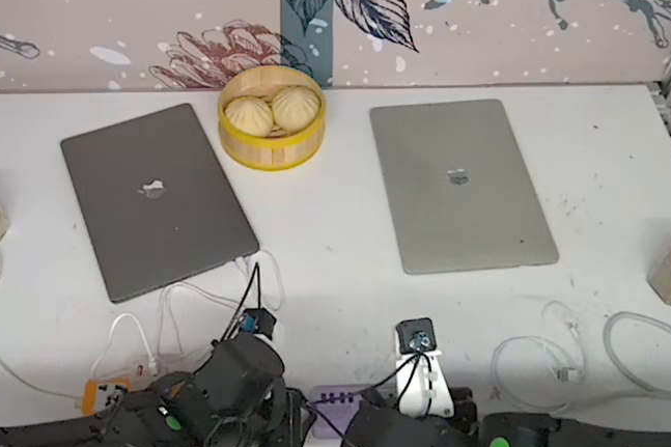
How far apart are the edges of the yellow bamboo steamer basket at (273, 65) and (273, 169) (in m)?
0.19
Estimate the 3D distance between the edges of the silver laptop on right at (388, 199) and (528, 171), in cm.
21.6
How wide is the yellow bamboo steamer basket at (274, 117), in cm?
16.3
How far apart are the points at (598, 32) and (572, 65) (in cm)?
6.6
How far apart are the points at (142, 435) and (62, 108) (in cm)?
70.2
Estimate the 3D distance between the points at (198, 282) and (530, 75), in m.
0.66
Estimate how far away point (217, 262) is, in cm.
102.3
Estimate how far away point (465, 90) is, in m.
1.23
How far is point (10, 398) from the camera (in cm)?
91.0
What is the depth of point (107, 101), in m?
1.25
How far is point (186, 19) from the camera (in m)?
1.18
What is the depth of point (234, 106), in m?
1.13
